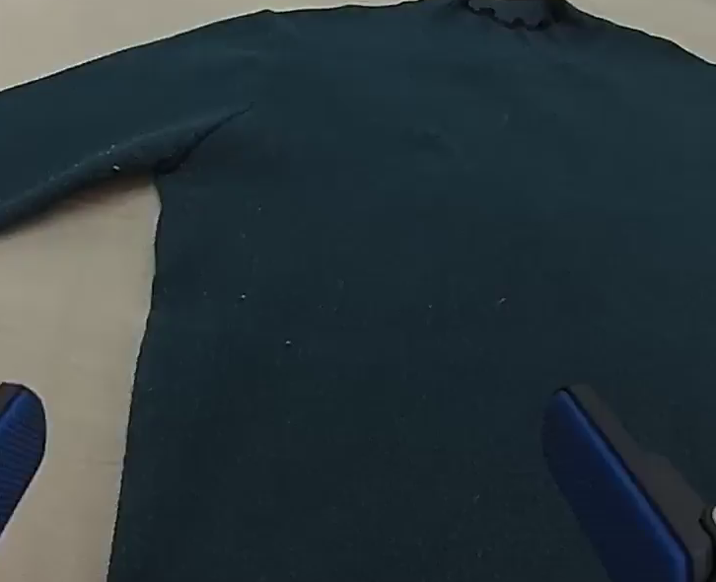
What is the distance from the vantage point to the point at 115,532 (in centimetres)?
20.3

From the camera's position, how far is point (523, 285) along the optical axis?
0.285 meters

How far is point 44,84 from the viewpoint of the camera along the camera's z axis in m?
0.350

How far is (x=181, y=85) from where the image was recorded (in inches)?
13.86

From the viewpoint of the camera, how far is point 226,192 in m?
0.302

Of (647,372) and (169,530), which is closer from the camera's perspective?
(169,530)

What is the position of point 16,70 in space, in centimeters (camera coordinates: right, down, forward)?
(-24.8, -15.6, 36.6)

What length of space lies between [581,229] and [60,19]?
420 mm

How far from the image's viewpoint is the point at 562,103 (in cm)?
37.8

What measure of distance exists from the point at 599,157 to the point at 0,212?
350mm

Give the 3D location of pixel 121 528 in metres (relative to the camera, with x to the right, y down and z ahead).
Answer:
(-0.086, 0.092, 0.204)

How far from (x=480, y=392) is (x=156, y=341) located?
140 millimetres

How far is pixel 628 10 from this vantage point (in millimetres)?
488

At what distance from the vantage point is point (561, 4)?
441 mm

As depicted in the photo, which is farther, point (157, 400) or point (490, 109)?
point (490, 109)

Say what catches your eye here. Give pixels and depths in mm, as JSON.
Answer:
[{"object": "dark green long-sleeved sweater", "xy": [439, 219], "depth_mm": 305}]

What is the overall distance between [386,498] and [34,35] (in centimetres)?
42.2

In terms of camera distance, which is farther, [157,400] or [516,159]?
[516,159]
